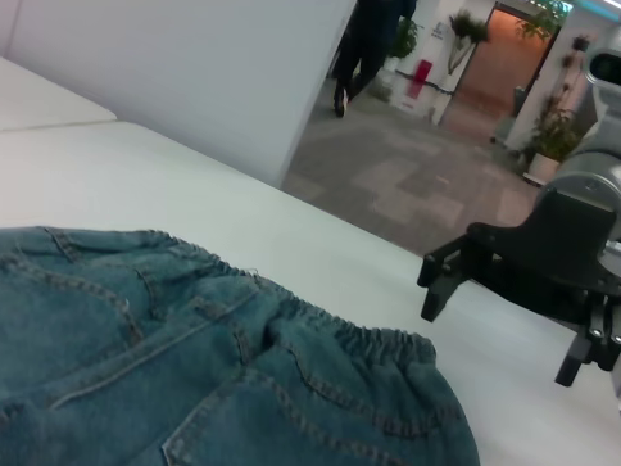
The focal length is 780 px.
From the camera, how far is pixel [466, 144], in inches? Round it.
238 in
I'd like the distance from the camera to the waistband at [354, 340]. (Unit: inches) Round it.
19 in
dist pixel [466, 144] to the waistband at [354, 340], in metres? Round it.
5.71 m
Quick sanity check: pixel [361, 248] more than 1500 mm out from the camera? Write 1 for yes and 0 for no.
0
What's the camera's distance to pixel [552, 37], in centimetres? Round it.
557 cm
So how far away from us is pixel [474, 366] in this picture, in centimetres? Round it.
61 cm
